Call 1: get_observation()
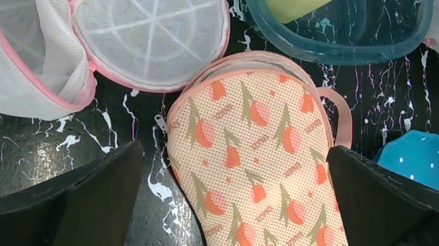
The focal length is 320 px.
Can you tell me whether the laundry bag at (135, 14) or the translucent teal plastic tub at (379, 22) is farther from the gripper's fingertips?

the translucent teal plastic tub

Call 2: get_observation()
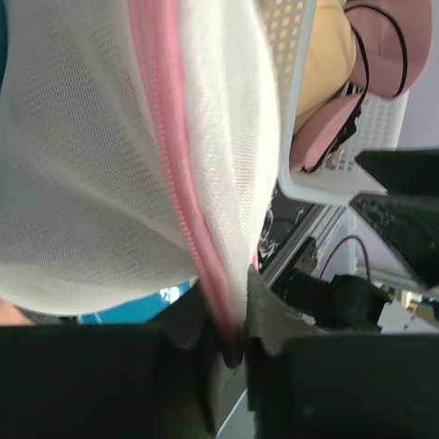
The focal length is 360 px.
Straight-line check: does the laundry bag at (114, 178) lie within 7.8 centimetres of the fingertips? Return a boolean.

true

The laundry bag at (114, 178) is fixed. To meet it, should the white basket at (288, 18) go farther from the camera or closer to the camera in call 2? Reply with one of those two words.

closer

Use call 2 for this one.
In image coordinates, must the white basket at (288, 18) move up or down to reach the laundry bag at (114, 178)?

down

